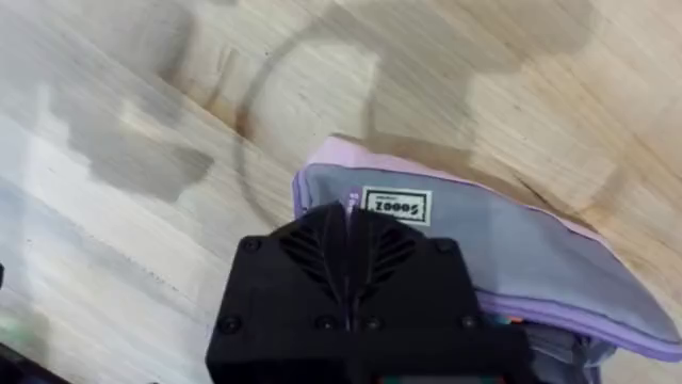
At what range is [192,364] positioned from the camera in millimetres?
334

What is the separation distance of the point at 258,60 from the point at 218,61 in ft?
0.086

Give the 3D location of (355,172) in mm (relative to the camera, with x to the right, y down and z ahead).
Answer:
(5, -8, 214)

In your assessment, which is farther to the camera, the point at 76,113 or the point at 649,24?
the point at 76,113

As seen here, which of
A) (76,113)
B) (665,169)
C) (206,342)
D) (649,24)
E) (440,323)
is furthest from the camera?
(206,342)

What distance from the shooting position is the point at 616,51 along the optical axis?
23.4cm

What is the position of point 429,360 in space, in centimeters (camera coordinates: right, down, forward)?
(2.3, 4.7, 10.5)

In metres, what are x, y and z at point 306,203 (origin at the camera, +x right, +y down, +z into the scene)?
(-0.022, 0.009, 0.215)

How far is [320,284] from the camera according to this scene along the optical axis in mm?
143

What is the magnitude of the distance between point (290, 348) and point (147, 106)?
0.722ft

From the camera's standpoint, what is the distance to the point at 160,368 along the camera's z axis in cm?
33.8

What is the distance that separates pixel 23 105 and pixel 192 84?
125 millimetres

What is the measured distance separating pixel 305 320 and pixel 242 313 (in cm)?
2.2

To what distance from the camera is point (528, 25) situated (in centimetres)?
23.3

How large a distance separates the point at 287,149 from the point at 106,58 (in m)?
0.134

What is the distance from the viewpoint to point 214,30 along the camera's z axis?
0.248 m

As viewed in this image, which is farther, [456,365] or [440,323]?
[440,323]

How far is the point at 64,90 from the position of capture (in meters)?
0.268

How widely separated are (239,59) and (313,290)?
175 mm

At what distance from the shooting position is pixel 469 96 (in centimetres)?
24.8

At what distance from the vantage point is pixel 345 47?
24.5 cm

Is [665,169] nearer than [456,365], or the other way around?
[456,365]

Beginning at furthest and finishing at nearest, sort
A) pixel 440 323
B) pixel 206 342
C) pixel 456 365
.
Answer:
pixel 206 342 → pixel 440 323 → pixel 456 365
